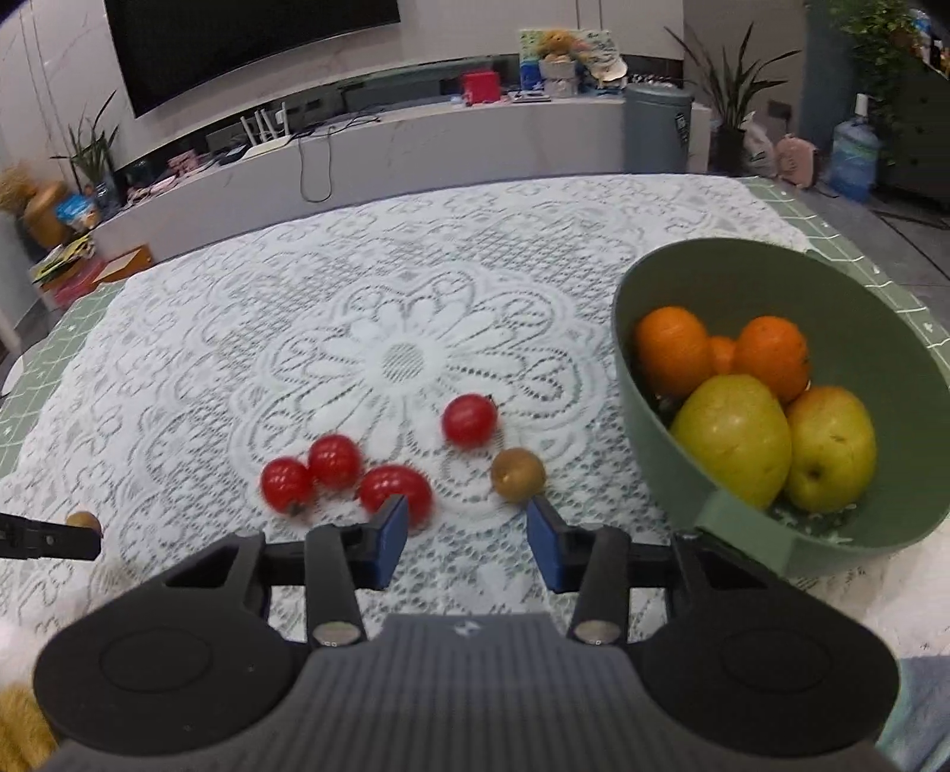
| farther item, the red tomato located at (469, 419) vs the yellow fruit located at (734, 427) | the red tomato |
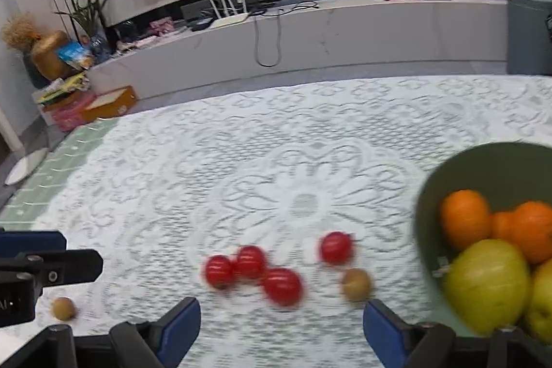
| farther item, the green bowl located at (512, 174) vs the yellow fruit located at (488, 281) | the green bowl |
